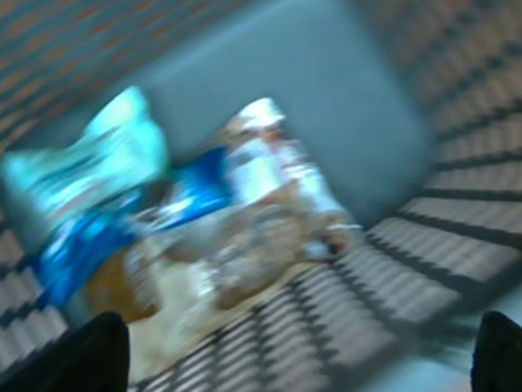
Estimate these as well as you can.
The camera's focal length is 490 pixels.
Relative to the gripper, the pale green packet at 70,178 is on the left.
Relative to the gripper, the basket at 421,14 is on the right.
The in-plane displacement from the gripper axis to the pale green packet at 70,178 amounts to 183mm left and 112mm down.
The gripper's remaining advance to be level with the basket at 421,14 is 295mm.
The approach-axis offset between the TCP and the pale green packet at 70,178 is 281mm.
